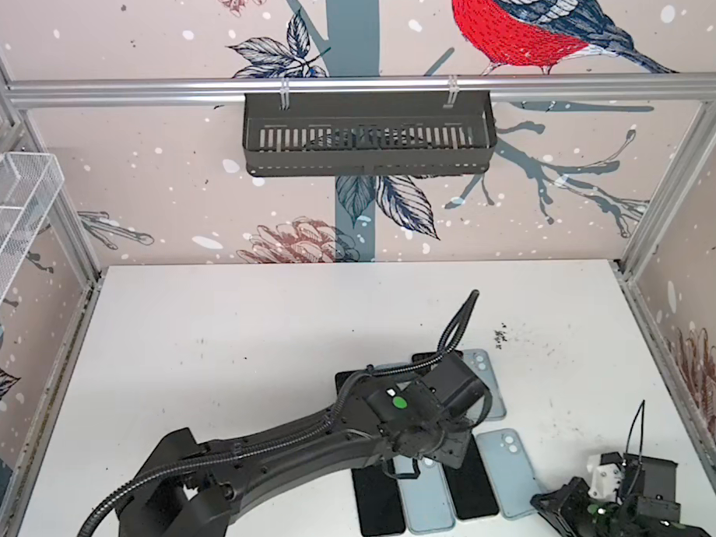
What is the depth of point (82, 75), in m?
0.976
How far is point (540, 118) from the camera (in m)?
1.047
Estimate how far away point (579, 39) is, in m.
0.938
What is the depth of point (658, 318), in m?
1.197
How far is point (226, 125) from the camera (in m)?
1.049
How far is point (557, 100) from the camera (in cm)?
101.6
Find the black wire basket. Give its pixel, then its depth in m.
(373, 138), 1.091 m
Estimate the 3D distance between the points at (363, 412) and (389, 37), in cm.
67.0
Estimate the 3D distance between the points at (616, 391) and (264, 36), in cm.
88.6
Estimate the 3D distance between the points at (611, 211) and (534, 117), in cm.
29.9
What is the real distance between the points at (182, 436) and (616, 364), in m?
0.905
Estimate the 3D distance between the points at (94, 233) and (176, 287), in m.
0.208
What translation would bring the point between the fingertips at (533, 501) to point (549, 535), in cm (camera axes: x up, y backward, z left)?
-4.0, 3.5, -1.1
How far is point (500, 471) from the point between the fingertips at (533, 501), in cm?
7.7
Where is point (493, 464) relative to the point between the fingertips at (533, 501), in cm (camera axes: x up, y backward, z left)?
4.2, -6.5, 4.4
